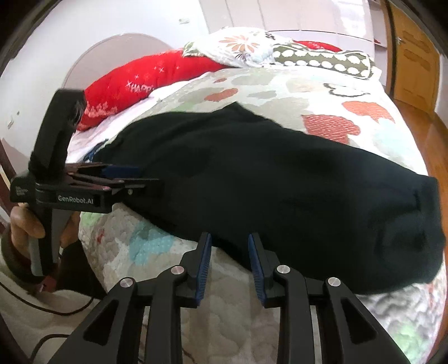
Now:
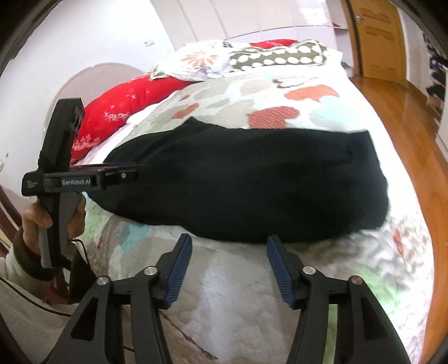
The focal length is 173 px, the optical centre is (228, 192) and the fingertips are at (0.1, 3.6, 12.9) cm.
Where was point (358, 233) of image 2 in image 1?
[411, 286]
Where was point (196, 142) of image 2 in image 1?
[247, 134]
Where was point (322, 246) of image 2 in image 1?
[380, 297]
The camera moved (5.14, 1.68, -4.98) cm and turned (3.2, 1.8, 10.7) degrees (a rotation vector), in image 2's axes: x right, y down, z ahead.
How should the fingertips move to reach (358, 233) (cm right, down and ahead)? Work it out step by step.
In image 1: (411, 286)
Lens distortion: too large to triangulate
Depth by eye ≈ 11.6 cm
Right of the camera ≈ 11.4 cm
Down from the camera ≈ 3.5 cm
Offset = (right, down, depth) - fingertips = (11.4, 3.5, 11.6) - (0.1, 3.6, 12.9) = (11.3, -0.1, -1.3) cm
Between the fingers? no
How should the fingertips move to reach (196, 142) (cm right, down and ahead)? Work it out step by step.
In image 1: (247, 134)
Lens distortion: small
With the camera's turn undone = (247, 134) rotated by (-3.2, -1.8, -10.7) degrees = (231, 143)
Shift in x = 231 - 196 = 35 px
Pixels from centre = 231 - 228 = 3 px
Depth = (focal length · move right - pixels from centre · move ahead) / shift = (173 · 5.14 - 3 · (-4.98)) / 35 = (889.22 - (-14.94)) / 35 = 904.16 / 35 = 25.8 cm
Right of the camera ≈ -4.9 cm
Down from the camera ≈ -7.9 cm
Offset = (right, down, depth) - fingertips = (-4.9, -7.9, 25.8) - (0.1, 3.6, 12.9) = (-5.0, -11.5, 12.9) cm
Between the fingers? no
